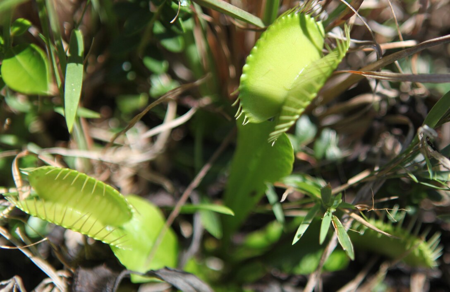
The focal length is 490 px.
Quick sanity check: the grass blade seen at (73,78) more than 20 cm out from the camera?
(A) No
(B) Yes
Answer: (A) No
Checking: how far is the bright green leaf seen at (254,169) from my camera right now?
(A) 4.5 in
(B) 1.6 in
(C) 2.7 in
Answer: (A) 4.5 in
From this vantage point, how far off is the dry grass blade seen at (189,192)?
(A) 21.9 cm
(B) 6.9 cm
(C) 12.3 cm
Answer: (C) 12.3 cm
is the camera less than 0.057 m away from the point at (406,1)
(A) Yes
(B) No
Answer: (B) No
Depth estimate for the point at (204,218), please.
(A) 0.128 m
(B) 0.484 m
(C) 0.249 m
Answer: (A) 0.128 m
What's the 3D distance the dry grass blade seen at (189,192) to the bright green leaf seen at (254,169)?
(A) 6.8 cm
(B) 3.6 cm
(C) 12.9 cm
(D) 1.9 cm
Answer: (D) 1.9 cm
